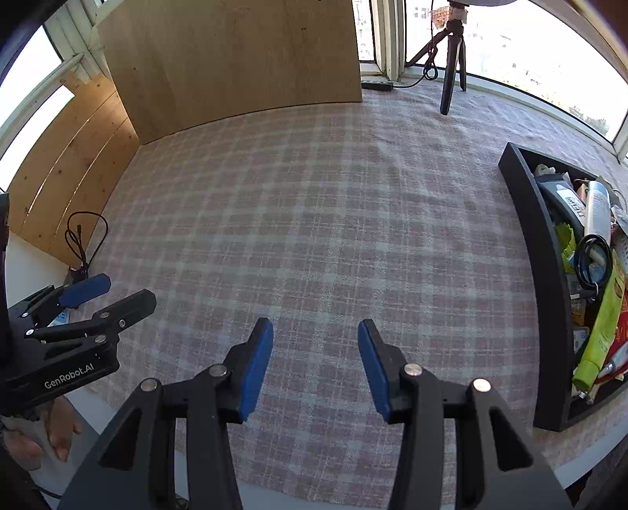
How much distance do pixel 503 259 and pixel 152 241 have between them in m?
0.479

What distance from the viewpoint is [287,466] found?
6.57 inches

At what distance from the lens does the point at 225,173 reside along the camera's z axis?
0.335 m

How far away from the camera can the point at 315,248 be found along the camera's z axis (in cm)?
25.5

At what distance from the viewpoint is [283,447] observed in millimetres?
176

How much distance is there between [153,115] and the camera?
1.357 feet

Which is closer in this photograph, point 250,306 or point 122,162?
point 250,306

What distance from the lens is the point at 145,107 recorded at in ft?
1.279

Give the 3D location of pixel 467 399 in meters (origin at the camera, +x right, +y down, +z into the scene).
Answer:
(0.052, 0.048, 0.061)

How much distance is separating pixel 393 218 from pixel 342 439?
0.232m

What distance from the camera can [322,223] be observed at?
266 millimetres

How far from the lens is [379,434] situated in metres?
0.169

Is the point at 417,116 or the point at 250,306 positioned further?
the point at 417,116

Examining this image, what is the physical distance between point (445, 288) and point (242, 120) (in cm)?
44.3

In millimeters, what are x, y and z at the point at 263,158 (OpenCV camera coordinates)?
(-78, -155, 332)

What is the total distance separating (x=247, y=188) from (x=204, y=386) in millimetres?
287

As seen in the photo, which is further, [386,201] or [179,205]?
[179,205]

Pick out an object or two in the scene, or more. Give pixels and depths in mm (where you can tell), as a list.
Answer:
- coiled black cable (592, 260)
- black tray (543, 251)
- white bottle (597, 212)
- plaid tablecloth (314, 204): 279 mm
- tripod (451, 59)
- green tube (598, 337)
